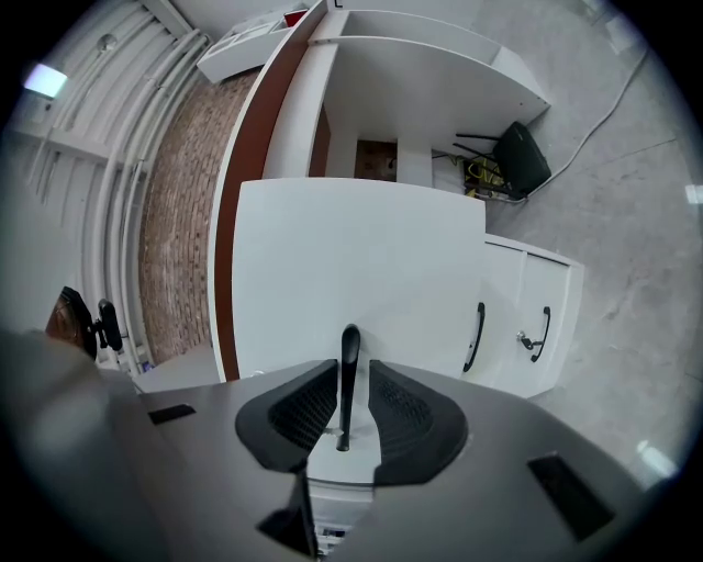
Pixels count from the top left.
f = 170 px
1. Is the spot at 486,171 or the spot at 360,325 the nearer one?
the spot at 360,325
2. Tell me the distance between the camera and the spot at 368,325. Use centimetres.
~9.8 cm
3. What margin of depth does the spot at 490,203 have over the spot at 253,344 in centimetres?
~42.8 cm
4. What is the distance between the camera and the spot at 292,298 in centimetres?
~11.3 cm
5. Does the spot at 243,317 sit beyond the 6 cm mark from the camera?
yes
